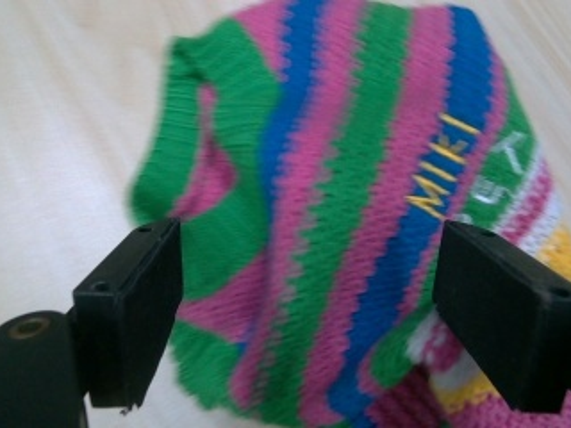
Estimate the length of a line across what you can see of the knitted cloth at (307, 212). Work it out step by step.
Physical span ≈ 14.4 cm
Edge pixels: (134, 211), (559, 214)
Apparent span = √((559 - 134)² + (214 - 211)²) = 425 px
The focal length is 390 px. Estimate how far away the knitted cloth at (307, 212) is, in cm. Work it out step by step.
Distance = focal length · physical span / apparent span = 390 · 14.4 / 425 = 13.2 cm
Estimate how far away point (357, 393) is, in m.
0.12
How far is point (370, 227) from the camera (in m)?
0.12
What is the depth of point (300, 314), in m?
0.12
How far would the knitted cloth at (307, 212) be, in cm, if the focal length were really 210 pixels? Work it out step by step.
Distance = focal length · physical span / apparent span = 210 · 14.4 / 425 = 7.1 cm
